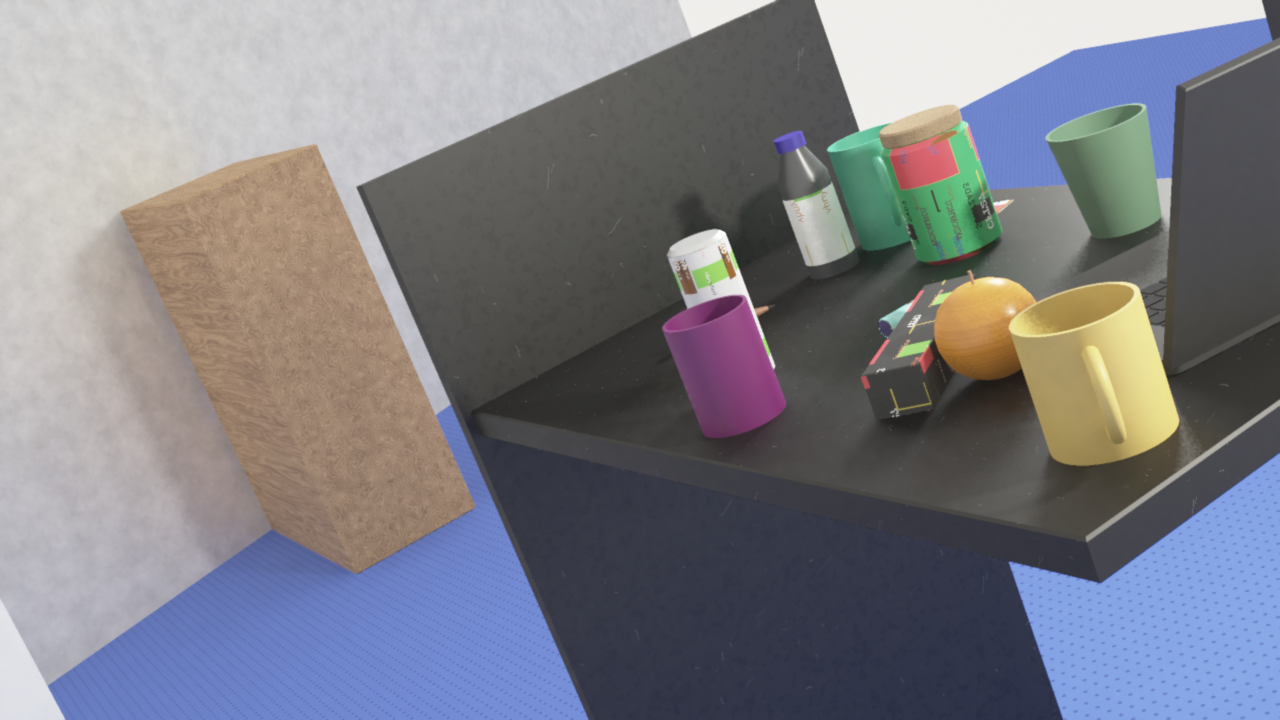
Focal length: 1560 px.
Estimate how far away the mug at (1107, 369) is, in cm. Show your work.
Actual span ≈ 7.8 cm
Edges: (1031, 395), (1158, 353)
Span in the image = √((1158 − 1031)² + (395 − 353)²) = 134 px
Depth = focal length × actual span ÷ span in the image = 1560 × 7.8 ÷ 134 = 90.8 cm
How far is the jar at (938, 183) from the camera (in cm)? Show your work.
Actual span ≈ 14.4 cm
Edges: (915, 113), (964, 258)
Span in the image = √((964 − 915)² + (258 − 113)²) = 153 px
Depth = focal length × actual span ÷ span in the image = 1560 × 14.4 ÷ 153 = 146.8 cm
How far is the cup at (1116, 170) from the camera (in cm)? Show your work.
Actual span ≈ 7.3 cm
Edges: (1069, 187), (1153, 158)
Span in the image = √((1153 − 1069)² + (187 − 158)²) = 89 px
Depth = focal length × actual span ÷ span in the image = 1560 × 7.3 ÷ 89 = 128.0 cm
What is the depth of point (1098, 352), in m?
0.907
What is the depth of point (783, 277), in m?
1.666
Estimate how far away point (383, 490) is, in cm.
408.4
